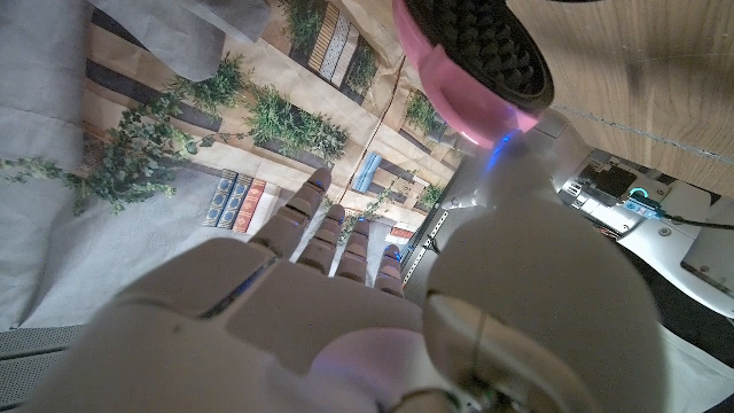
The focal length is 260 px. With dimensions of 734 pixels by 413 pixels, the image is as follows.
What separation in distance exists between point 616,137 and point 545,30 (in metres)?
0.317

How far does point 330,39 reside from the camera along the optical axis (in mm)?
544

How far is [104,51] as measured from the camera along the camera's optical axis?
1.335 ft

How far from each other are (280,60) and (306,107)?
10.1cm

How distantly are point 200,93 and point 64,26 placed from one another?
174 mm

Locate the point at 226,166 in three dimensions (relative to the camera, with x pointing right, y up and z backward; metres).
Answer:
(-0.315, 0.098, -0.559)

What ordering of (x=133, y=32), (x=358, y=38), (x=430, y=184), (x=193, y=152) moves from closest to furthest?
(x=133, y=32) → (x=193, y=152) → (x=358, y=38) → (x=430, y=184)

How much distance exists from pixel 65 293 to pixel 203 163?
37.4 centimetres

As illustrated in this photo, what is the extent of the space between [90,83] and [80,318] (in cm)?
47.7

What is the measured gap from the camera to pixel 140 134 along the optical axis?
455 millimetres

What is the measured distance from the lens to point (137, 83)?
0.434 meters

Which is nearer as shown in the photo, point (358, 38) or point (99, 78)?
point (99, 78)

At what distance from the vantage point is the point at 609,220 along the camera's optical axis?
26.6 centimetres

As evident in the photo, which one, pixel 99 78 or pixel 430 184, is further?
pixel 430 184

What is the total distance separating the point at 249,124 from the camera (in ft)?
1.776

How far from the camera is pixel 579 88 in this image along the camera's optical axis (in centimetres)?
37.8

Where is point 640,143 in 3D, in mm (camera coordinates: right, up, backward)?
(467, 115, -446)

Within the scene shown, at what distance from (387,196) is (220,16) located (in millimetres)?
593

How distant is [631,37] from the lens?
233mm

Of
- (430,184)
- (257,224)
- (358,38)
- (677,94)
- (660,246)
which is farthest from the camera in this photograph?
(430,184)

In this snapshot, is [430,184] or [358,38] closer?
[358,38]

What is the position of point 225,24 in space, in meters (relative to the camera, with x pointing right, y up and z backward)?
(-0.253, 0.305, -0.445)

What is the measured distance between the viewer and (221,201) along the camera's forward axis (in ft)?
1.945
